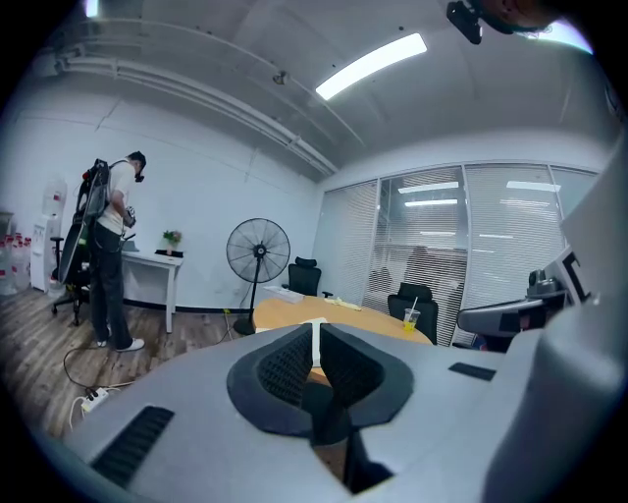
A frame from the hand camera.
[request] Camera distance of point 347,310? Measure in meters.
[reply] 1.01
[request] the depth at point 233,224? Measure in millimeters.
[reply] 1927
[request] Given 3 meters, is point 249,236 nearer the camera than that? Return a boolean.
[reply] True
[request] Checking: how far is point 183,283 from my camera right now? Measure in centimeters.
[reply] 153
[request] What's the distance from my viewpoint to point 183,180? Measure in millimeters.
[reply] 1410
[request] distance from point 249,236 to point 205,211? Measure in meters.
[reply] 0.75
